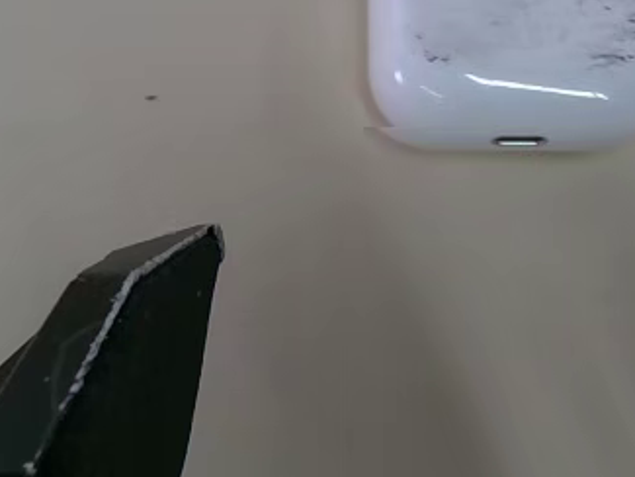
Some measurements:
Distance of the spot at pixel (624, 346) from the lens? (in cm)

10.8cm

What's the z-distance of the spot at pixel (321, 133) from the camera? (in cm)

12.6cm

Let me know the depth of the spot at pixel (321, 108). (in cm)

12.8cm

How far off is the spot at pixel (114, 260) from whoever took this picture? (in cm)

8.4cm

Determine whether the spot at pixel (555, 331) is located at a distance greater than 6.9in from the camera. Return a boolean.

false

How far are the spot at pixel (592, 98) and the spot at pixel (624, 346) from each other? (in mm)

37mm

